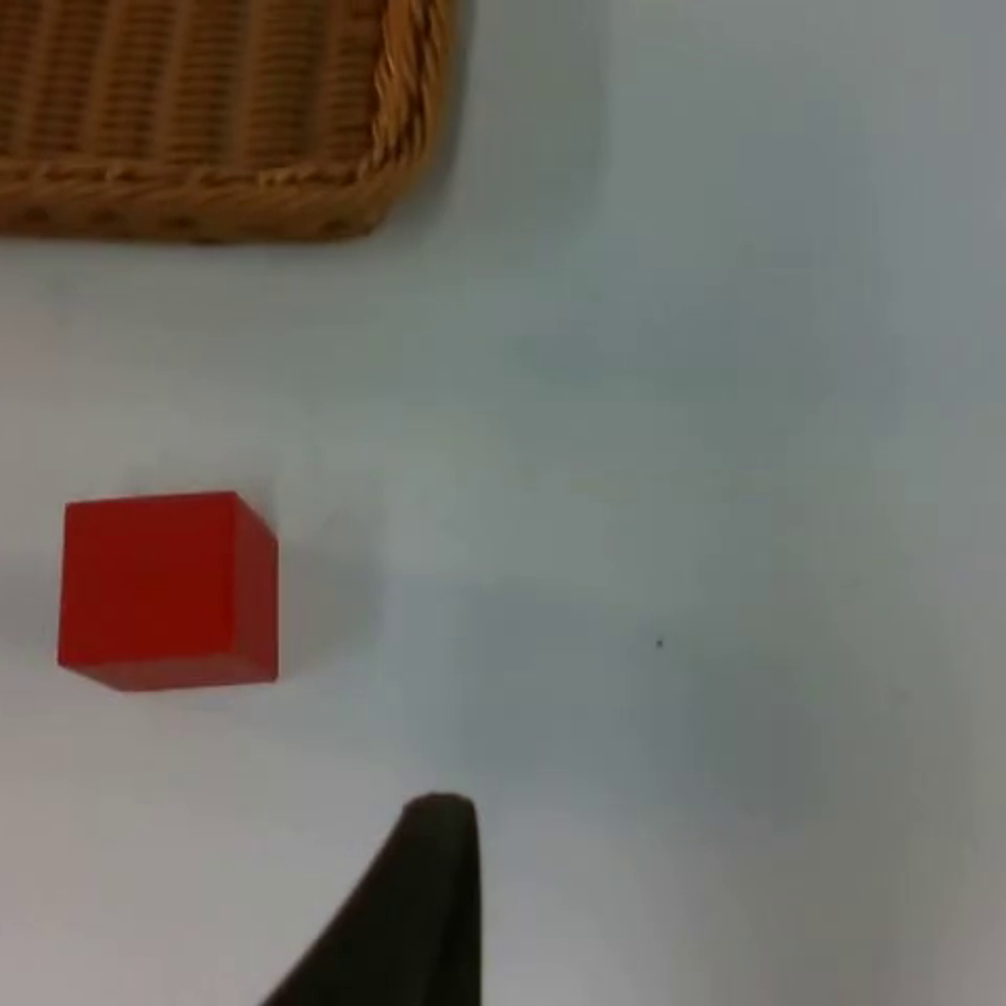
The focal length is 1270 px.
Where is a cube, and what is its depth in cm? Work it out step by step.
Pixel: (170, 589)
Edge pixels: (61, 591), (277, 591)
Apparent size = 277 − 61 = 216 px
Real size ≈ 6.4 cm
Depth = focal length × real size ÷ apparent size = 1270 × 6.4 ÷ 216 = 37.6 cm
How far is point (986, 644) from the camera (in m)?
0.393
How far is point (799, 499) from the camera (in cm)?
41.1
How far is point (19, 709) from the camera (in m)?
0.403
